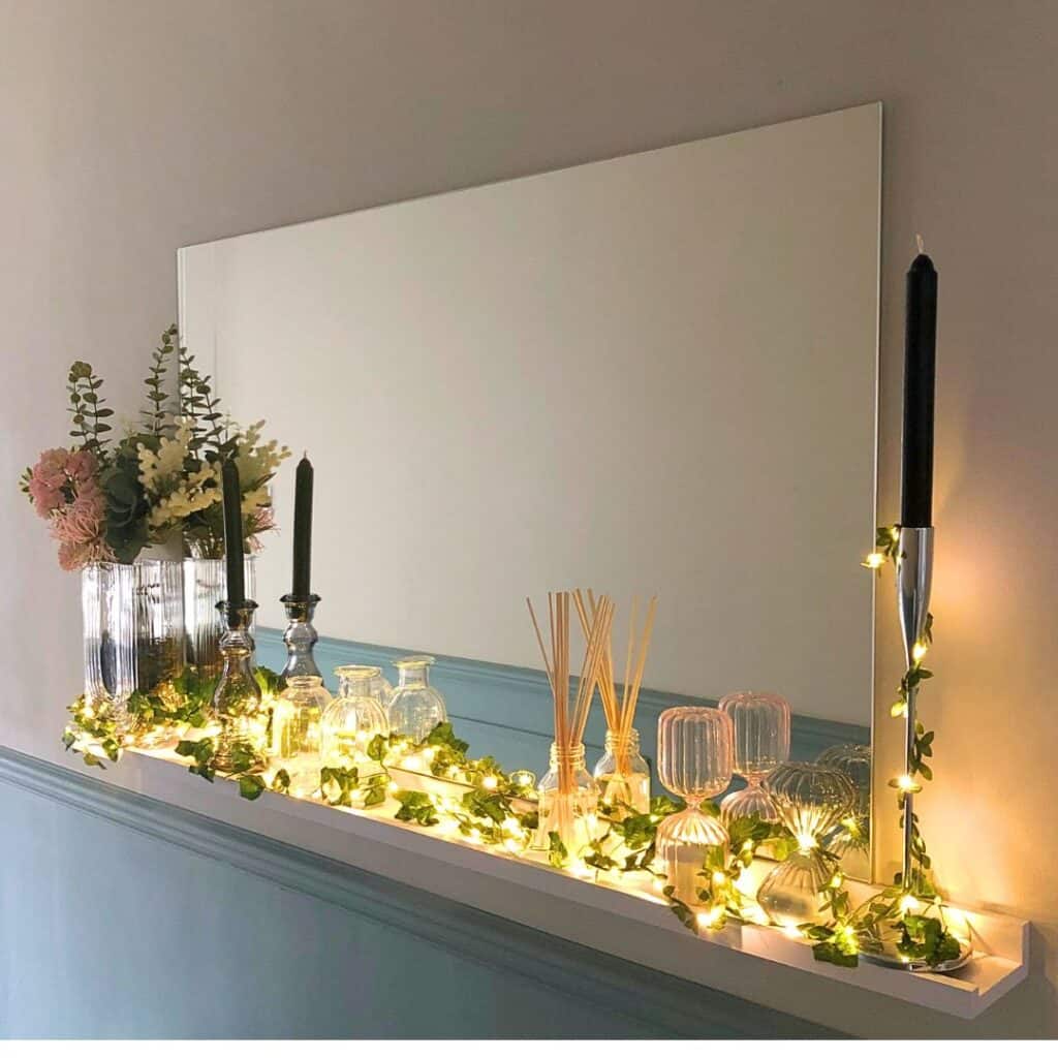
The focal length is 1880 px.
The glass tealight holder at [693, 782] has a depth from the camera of five feet.
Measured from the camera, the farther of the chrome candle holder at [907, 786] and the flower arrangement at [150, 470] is the flower arrangement.
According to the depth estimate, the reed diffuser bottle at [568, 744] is five feet from the camera.
